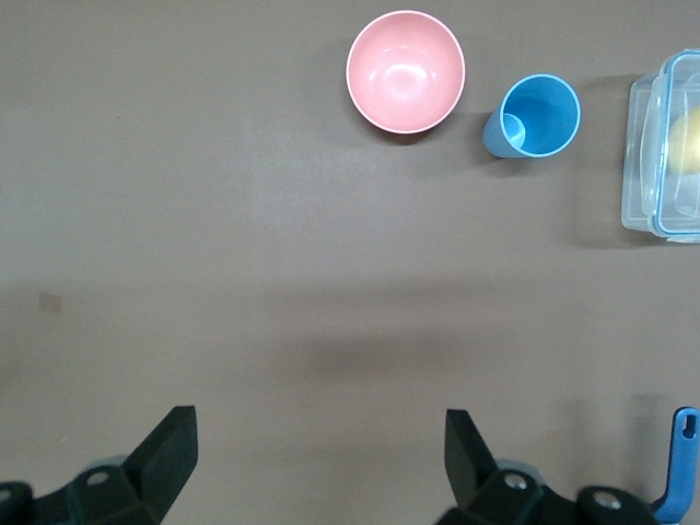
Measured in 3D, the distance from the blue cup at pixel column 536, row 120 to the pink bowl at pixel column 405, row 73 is 16.8 centimetres.
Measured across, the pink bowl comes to 13.3 centimetres.
